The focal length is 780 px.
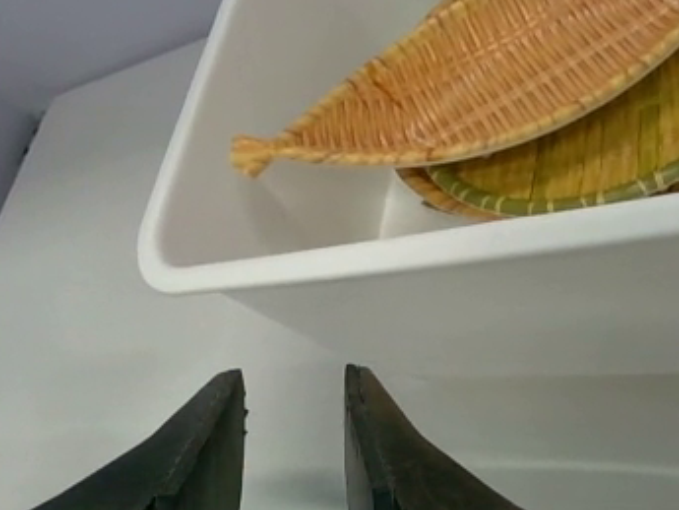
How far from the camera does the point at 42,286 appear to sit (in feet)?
2.34

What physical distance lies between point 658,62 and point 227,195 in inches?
7.67

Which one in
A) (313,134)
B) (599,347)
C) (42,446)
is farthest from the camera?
(42,446)

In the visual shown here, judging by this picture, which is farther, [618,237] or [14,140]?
[14,140]

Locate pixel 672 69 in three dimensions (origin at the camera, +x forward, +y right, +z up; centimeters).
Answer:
(34.5, 14.5, 8.1)

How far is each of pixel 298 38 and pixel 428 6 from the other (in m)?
0.10

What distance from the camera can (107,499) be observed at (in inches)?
3.31

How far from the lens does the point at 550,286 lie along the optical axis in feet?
0.86

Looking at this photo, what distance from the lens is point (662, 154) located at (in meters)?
0.32

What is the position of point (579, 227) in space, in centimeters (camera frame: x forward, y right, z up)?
(22.0, 6.7, 0.8)

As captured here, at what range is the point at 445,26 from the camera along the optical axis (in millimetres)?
396

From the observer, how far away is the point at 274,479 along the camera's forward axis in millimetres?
442

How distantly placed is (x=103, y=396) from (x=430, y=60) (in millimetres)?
352

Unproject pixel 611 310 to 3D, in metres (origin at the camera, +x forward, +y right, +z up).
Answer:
(0.275, 0.096, -0.020)

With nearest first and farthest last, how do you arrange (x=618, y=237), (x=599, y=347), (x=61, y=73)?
(x=618, y=237)
(x=599, y=347)
(x=61, y=73)

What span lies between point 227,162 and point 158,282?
0.08 meters

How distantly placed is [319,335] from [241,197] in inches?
3.01

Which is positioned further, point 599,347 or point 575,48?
point 575,48

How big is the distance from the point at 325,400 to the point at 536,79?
210 millimetres

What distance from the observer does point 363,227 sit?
1.481ft

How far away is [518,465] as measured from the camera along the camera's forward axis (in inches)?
14.30

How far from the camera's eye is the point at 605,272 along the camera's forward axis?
9.69 inches
